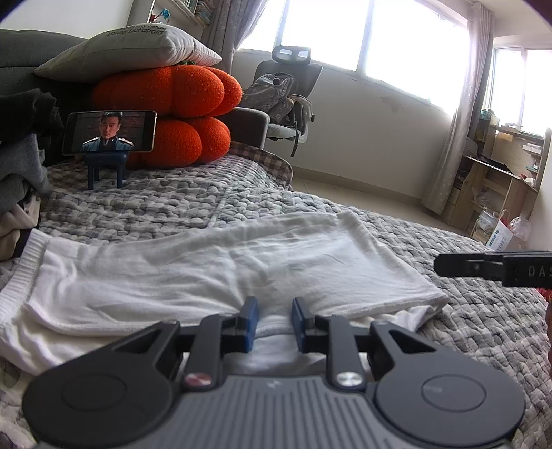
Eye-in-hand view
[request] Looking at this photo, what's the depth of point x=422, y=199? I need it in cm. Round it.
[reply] 226 centimetres.
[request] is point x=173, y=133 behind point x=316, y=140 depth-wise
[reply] Nope.
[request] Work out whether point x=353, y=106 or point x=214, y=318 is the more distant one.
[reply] Point x=353, y=106.
